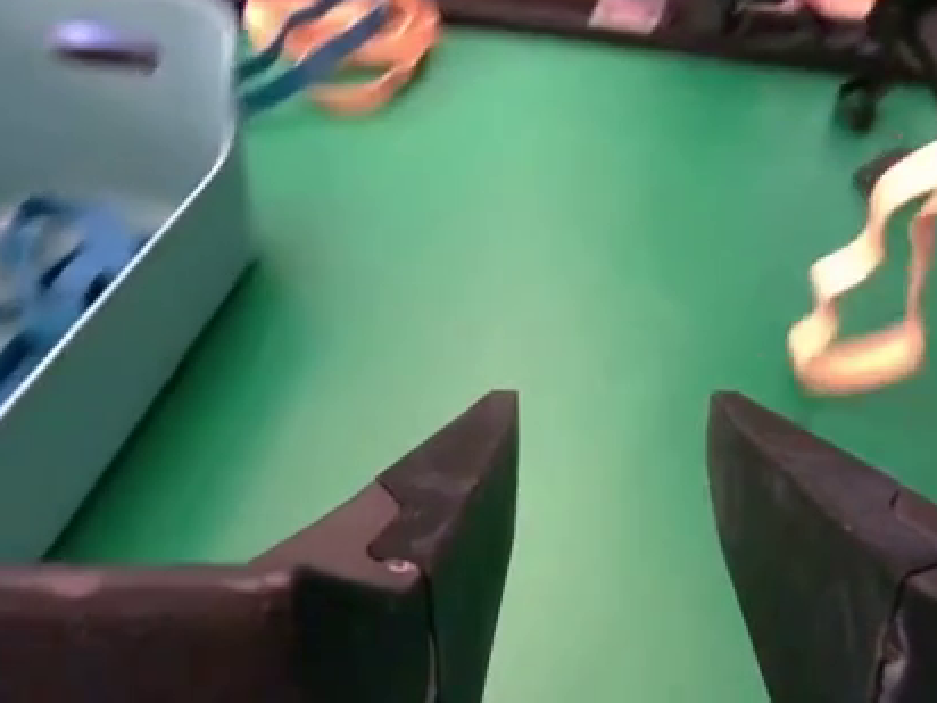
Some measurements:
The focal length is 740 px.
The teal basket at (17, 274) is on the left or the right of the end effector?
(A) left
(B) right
(A)
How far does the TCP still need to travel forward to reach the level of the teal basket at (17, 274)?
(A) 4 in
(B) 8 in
(B)
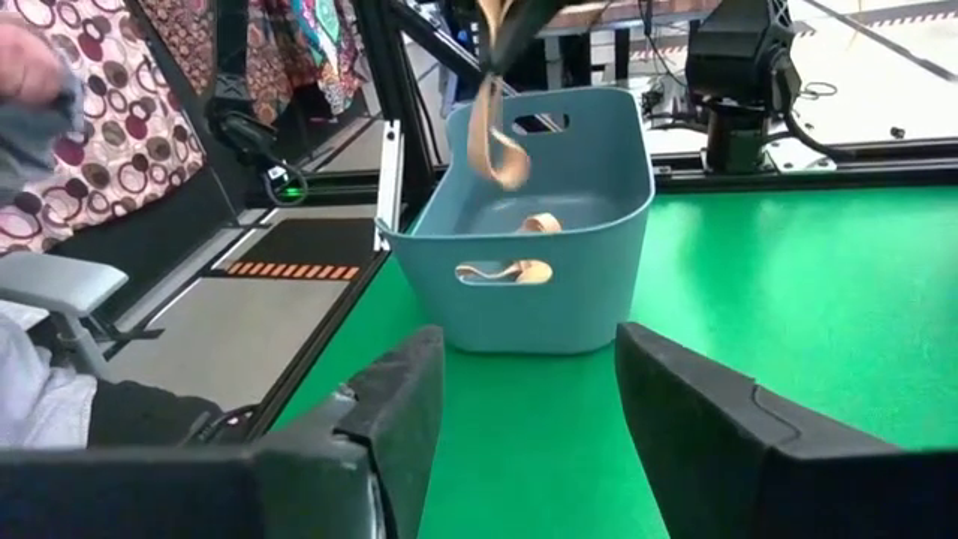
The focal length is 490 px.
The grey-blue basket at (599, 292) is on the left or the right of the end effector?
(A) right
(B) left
(A)
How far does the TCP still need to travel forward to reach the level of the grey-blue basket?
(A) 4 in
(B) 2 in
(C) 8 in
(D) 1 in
(C)
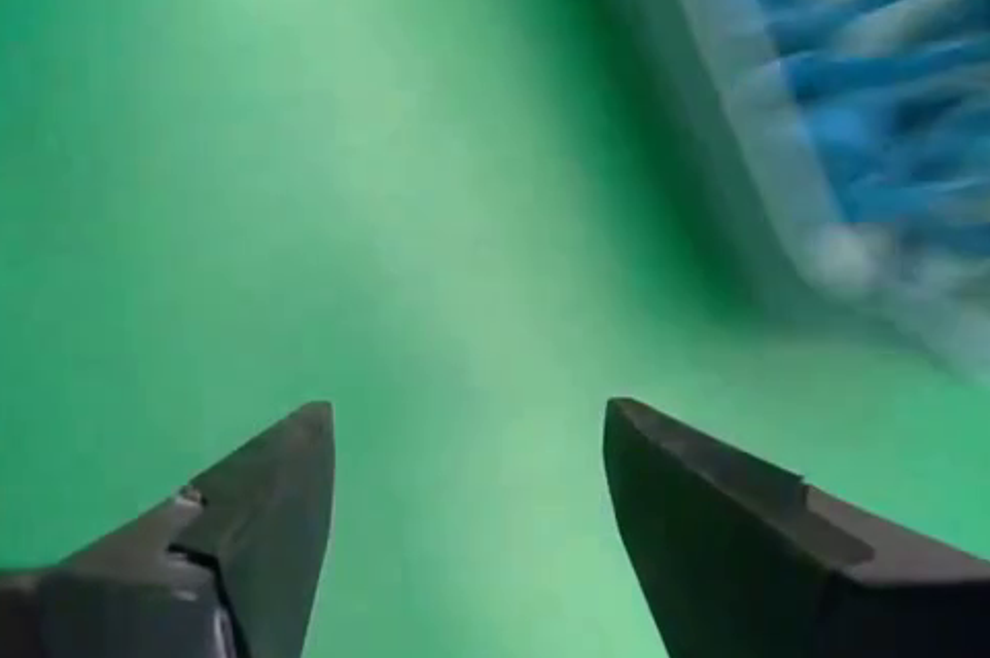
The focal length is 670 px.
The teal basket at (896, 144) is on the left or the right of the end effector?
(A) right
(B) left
(A)
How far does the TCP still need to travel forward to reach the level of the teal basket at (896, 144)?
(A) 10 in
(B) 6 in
(B)
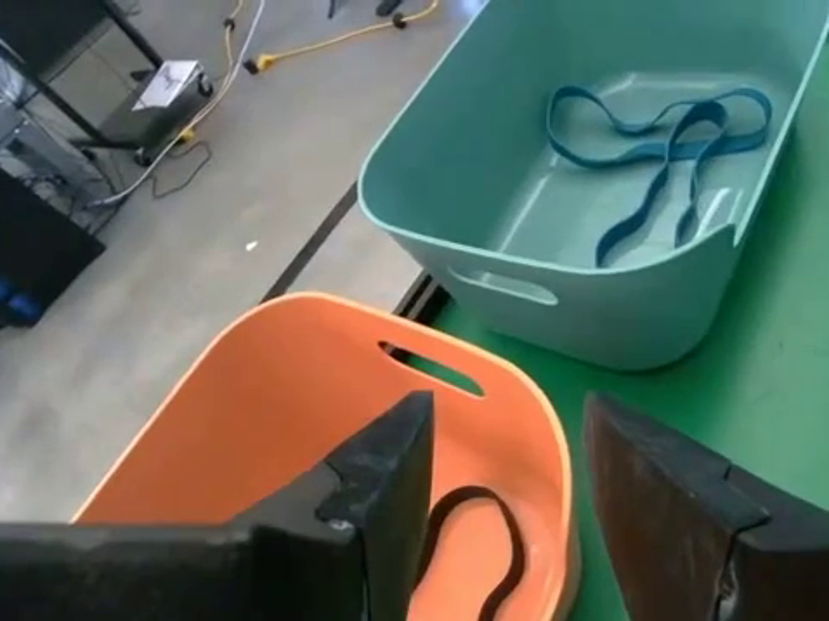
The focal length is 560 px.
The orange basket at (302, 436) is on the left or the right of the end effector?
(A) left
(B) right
(A)
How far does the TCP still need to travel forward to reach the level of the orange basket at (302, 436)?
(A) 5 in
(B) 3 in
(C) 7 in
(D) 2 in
(C)
